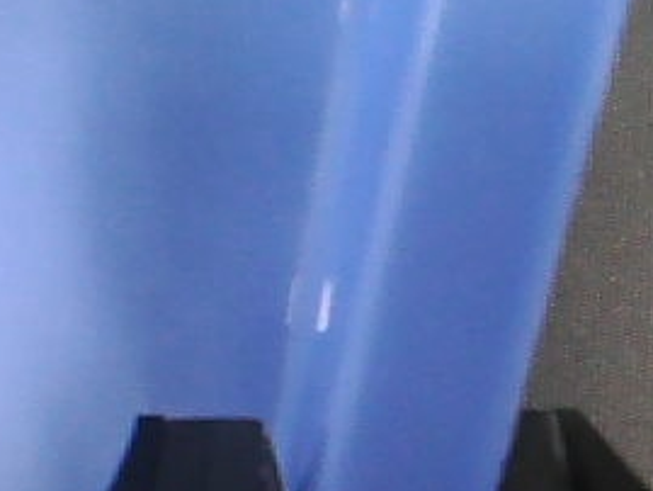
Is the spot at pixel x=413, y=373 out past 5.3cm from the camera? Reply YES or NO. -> YES.
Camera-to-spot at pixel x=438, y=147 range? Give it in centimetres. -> 8.8
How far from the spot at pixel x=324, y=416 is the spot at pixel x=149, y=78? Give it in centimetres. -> 6.0
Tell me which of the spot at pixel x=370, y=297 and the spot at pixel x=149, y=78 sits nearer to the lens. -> spot at pixel x=370, y=297
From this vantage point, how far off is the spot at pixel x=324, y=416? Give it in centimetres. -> 9.6
